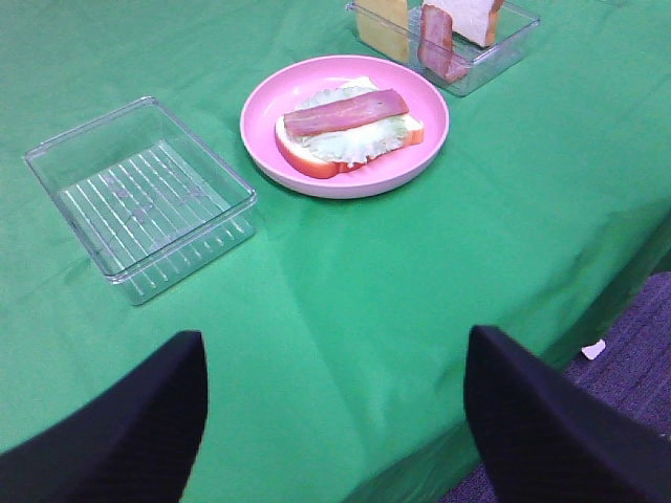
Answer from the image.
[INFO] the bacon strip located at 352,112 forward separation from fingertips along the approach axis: 43.0 cm
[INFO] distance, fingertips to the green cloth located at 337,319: 28.9 cm
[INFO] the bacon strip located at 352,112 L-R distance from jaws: Right 2.6 cm
